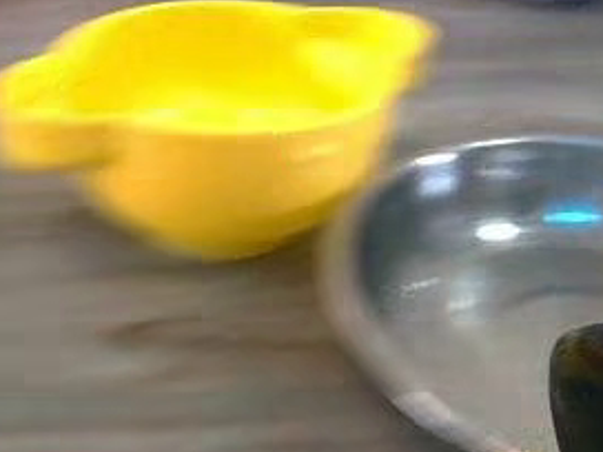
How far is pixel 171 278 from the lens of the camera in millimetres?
263

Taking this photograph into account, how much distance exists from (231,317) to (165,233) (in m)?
0.03

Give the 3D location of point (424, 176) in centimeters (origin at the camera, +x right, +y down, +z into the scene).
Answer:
(3.5, -1.4, 26.5)

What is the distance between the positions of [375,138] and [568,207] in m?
0.07

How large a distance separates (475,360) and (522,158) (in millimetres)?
74

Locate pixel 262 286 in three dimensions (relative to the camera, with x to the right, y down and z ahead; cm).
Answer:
(-1.2, 1.8, 26.1)

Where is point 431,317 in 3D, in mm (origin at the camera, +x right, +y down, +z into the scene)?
(34, 25, 244)

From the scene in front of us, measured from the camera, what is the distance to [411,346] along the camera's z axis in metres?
0.23

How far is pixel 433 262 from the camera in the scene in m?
0.26

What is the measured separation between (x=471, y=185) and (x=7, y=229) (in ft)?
0.47

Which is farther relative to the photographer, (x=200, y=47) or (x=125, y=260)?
(x=200, y=47)

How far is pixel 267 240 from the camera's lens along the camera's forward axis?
10.00 inches

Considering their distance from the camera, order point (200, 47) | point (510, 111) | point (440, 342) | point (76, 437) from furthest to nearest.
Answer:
point (510, 111) → point (200, 47) → point (440, 342) → point (76, 437)

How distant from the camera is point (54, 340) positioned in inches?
9.29

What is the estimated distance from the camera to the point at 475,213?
0.894 ft

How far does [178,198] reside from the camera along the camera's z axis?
237mm

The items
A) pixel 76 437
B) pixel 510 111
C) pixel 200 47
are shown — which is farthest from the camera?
pixel 510 111

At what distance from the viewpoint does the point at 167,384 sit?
0.741 feet

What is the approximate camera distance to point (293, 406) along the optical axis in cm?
22.3

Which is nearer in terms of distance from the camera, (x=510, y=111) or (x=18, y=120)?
(x=18, y=120)

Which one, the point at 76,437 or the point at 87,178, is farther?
the point at 87,178

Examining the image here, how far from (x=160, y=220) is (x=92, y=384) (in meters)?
0.05

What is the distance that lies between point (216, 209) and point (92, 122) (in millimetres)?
40
